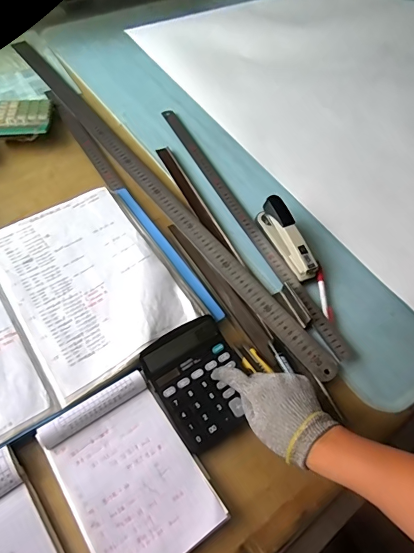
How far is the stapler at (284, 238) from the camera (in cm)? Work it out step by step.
Edges: (265, 201), (313, 278)
True size parallel to the image plane: about 14.7 cm
Apparent size = sqrt((313 - 265)^2 + (278 - 201)^2) = 91 px
Focal length: about 400 px
Distance = focal length * true size / apparent size = 400 * 14.7 / 91 = 64.6 cm
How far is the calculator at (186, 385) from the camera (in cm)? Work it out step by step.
Edges: (169, 332), (233, 434)
True size parallel to the image plane: about 15.7 cm
Apparent size = sqrt((233 - 169)^2 + (434 - 332)^2) = 120 px
Distance = focal length * true size / apparent size = 400 * 15.7 / 120 = 52.3 cm
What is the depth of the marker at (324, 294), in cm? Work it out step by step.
Edges: (319, 267), (333, 322)
True size parallel to the image plane: about 8.8 cm
Apparent size = sqrt((333 - 319)^2 + (322 - 267)^2) = 57 px
Distance = focal length * true size / apparent size = 400 * 8.8 / 57 = 61.8 cm
